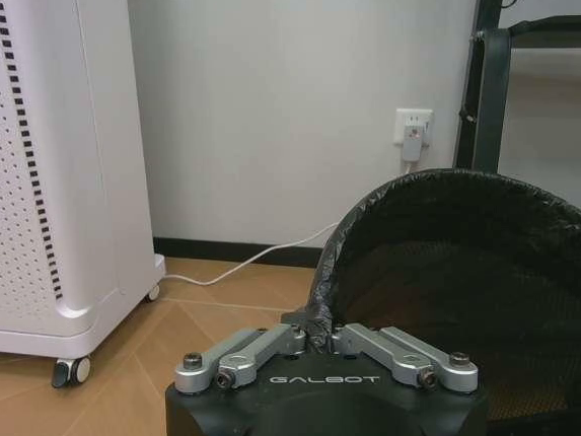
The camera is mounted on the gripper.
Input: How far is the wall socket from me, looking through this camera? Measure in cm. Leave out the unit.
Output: 95.6
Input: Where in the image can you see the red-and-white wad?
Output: No red-and-white wad visible.
